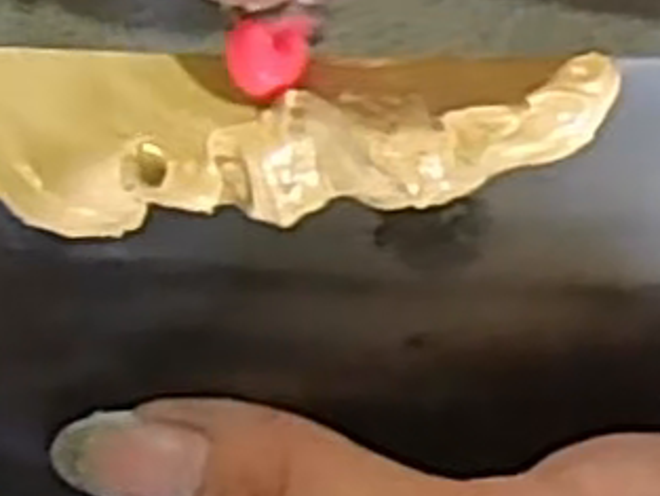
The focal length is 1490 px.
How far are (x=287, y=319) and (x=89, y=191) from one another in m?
0.04

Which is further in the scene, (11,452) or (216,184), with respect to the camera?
(11,452)

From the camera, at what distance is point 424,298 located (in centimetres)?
21.3

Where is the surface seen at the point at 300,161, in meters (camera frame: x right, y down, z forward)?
(-0.004, -0.011, 0.194)

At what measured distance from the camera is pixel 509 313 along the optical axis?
0.21 m

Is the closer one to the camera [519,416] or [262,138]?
[262,138]

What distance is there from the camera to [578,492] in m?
0.18

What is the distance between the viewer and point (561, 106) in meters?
0.19

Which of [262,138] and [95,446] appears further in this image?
[95,446]

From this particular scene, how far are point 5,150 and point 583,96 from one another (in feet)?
0.25

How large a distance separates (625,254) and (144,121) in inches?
2.67

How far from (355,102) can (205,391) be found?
0.05 metres

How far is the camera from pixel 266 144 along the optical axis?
193 mm

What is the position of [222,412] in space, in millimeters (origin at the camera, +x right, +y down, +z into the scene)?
(-16, 24, 215)

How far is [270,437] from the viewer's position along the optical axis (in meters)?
0.21

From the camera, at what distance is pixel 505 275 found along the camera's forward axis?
0.692 feet

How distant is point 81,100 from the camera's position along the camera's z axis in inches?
7.87

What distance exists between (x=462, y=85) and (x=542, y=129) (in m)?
0.01

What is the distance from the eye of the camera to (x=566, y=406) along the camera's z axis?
216 mm

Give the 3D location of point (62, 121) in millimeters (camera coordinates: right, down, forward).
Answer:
(-36, -17, 199)
